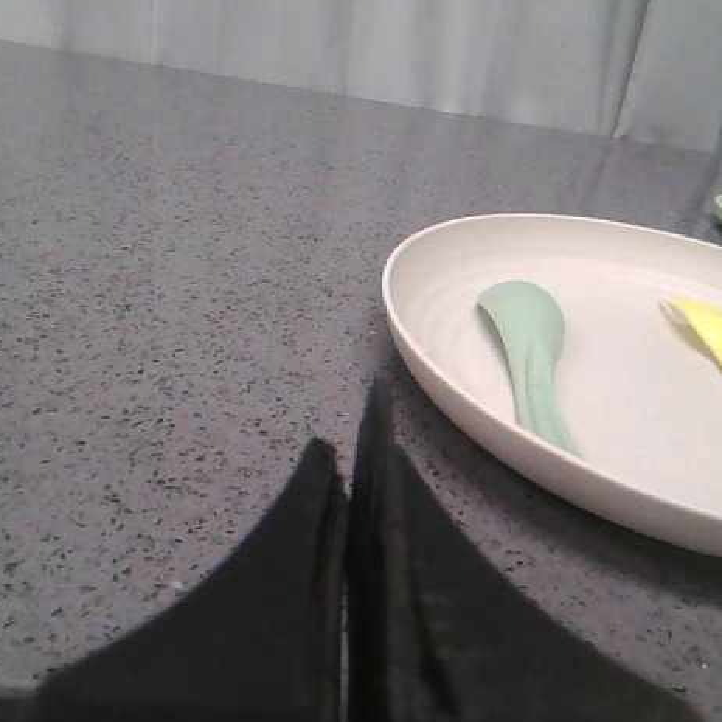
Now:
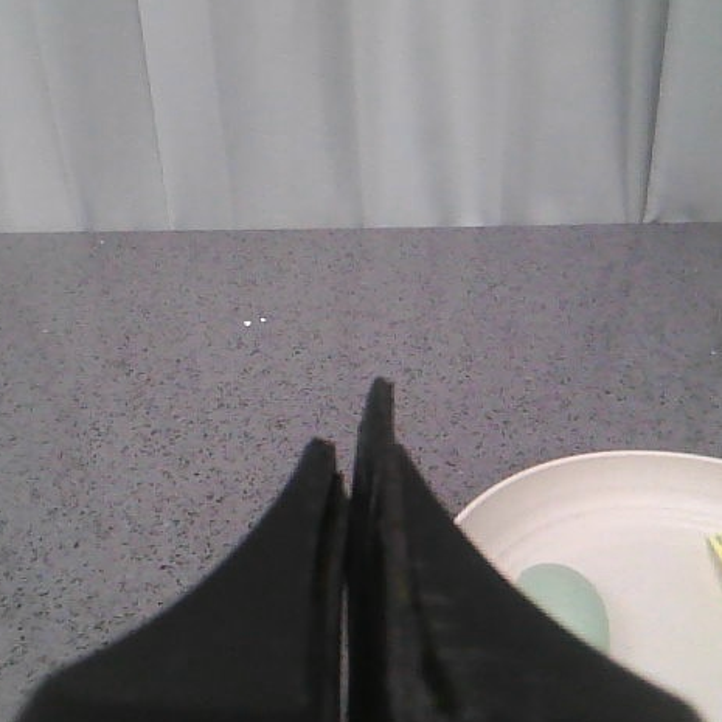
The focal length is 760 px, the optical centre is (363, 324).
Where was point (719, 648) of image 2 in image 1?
[666, 367]
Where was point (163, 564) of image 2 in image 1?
[125, 248]
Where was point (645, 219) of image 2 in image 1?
[615, 133]
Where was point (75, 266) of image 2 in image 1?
[48, 69]
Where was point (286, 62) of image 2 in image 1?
out of view
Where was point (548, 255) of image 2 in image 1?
[523, 139]
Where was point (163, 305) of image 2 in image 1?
[138, 105]
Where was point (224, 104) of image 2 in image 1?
out of view
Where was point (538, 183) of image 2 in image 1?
[520, 80]
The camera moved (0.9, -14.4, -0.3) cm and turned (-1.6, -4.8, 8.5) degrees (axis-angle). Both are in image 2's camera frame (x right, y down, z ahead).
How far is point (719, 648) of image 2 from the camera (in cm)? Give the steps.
Same point in image 1: (666, 367)
Lens distortion: small
Without the rotation = (666, 367) rotated by (1.6, 4.8, -8.5) degrees = (744, 295)
Parallax in y = 295 - 648 = -353 px
Pixels from centre = 295 - 324 = -29 px
Depth = (focal length * move down - pixels from centre * move ahead) / parallax = (760 * (-14.4) - (-29) * (-0.3)) / (-353) = (-10944 - 8.7) / (-353) = -10952.7 / (-353) = 31.0 cm
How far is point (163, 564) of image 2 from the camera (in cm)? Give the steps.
Same point in image 1: (125, 248)
Lens distortion: small
Without the rotation = (125, 248) rotated by (1.6, 4.8, -8.5) degrees = (183, 259)
Parallax in y = 259 - 564 = -305 px
Pixels from centre = 259 - 324 = -65 px
Depth = (focal length * move down - pixels from centre * move ahead) / parallax = (760 * (-14.4) - (-65) * (-0.3)) / (-305) = (-10944 - 19.5) / (-305) = -10963.5 / (-305) = 35.9 cm
